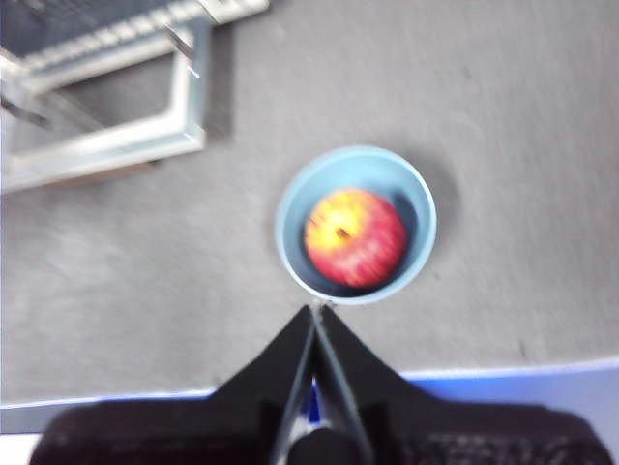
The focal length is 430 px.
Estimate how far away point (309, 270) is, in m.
0.342
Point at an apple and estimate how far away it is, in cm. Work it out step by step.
Position in the image: (355, 232)
Opposite edges: (309, 215), (399, 260)
Size in the image = √((399 − 309)² + (260 − 215)²) = 101 px
Actual size ≈ 7.5 cm
Depth = focal length × actual size ÷ size in the image = 430 × 7.5 ÷ 101 = 31.9 cm
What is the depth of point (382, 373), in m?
0.089
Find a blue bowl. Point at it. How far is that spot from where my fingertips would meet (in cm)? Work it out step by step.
Where the fingertips would meet: at (316, 315), depth ≈ 13.4 cm
Blue bowl: at (374, 170), depth ≈ 35.1 cm
Forward = object depth − fingertip depth = 35.1 − 13.4 = 21.7 cm
Right of the fingertips ≈ 4.7 cm
Down from the fingertips ≈ -7.5 cm
Total distance = √(forward² + right² + down²) = √(21.7² + 4.7² + (-7.5)²) = 23.4 cm
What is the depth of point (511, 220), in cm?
34.3
